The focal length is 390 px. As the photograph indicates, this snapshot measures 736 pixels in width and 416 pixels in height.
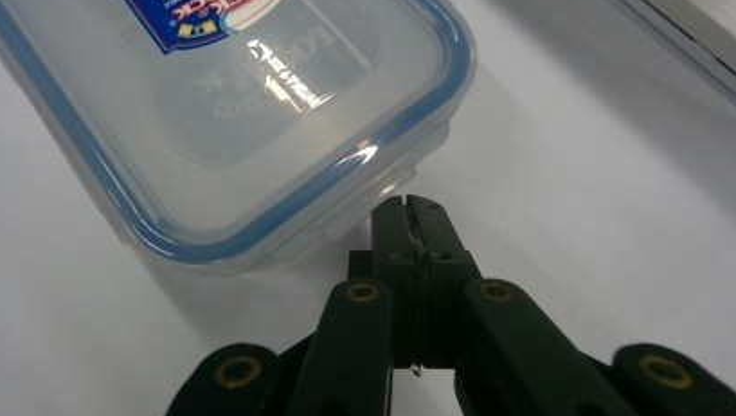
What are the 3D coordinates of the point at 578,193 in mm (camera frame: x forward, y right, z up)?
(140, 76, 5)

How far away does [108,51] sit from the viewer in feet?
0.422

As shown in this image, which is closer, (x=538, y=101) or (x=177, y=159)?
(x=177, y=159)

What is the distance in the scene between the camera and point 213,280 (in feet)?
0.421

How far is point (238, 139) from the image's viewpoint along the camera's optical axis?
0.122 metres

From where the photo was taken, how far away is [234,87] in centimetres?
12.9

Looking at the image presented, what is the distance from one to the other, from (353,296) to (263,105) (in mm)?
82

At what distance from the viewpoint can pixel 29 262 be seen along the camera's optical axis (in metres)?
0.128

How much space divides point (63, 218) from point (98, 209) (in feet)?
0.042

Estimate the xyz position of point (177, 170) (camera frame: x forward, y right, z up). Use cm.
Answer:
(11.7, -5.7, 1.1)

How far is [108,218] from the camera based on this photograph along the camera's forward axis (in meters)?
0.129

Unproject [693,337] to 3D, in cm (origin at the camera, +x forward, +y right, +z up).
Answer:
(12.9, 10.9, -4.3)

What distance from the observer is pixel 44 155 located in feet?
0.451

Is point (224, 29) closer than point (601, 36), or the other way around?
point (224, 29)

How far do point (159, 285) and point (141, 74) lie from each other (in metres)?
0.069

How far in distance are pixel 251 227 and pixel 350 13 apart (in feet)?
0.302

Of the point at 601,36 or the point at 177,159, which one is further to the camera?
the point at 601,36

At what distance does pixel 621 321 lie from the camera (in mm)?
129

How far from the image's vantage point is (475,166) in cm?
14.2

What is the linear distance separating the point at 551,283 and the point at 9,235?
0.597 ft
